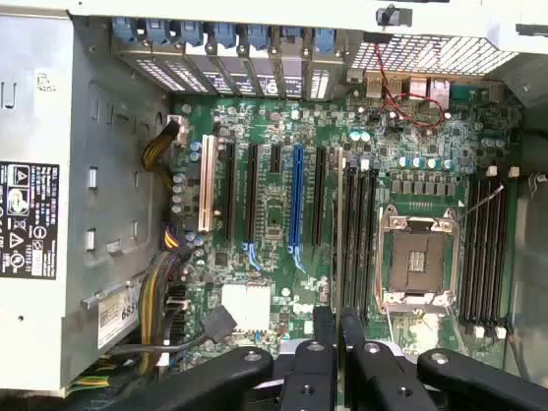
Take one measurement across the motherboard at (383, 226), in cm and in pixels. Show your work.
Actual size ≈ 31.5 cm
Edge pixels: (168, 228), (514, 225)
Size in the image = √((514 - 168)² + (228 - 225)²) = 346 px
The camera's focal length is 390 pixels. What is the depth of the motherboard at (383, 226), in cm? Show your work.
Depth = focal length · actual size / size in the image = 390 · 31.5 / 346 = 35.5 cm
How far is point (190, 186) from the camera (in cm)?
35.5
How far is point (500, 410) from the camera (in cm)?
8.5
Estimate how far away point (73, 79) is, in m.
0.209
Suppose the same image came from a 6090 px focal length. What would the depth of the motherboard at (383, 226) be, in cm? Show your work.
Depth = focal length · actual size / size in the image = 6090 · 31.5 / 346 = 554.4 cm
